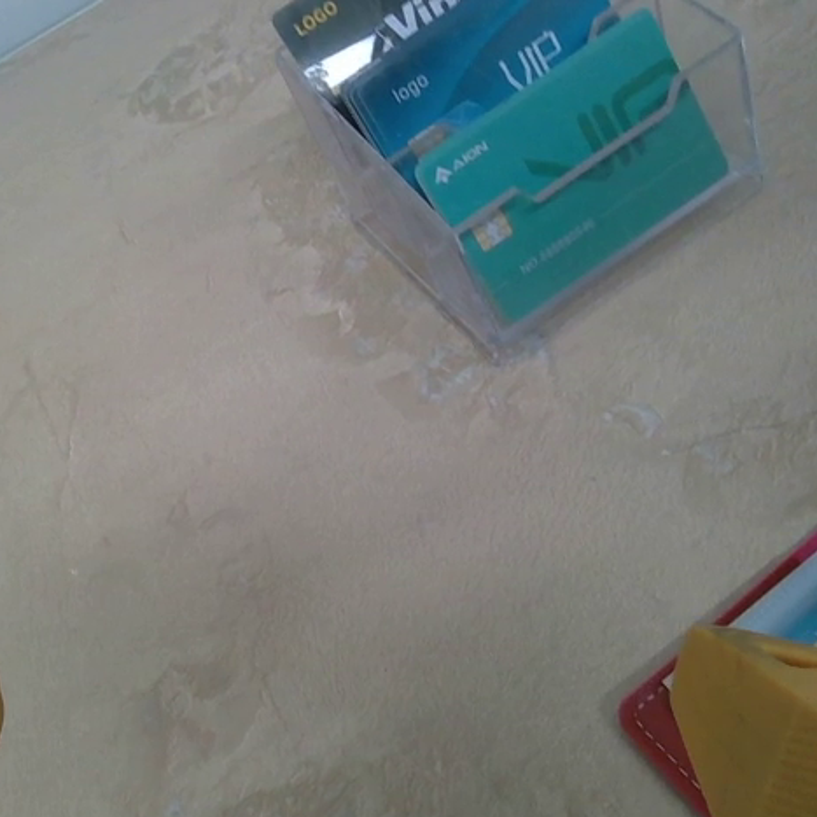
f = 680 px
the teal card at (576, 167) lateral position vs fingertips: right 7.5 centimetres
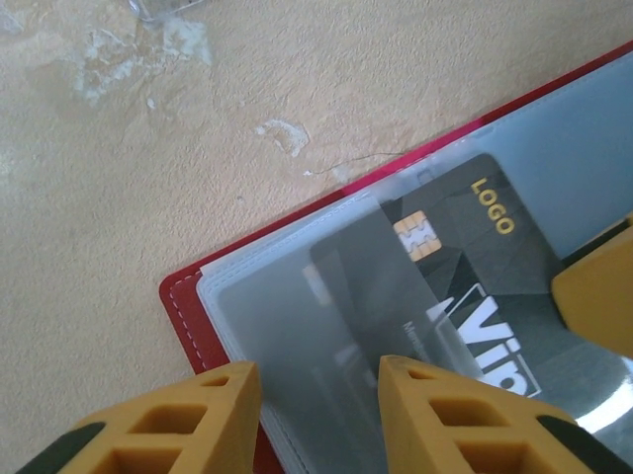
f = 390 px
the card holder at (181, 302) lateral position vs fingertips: left 3.7 centimetres
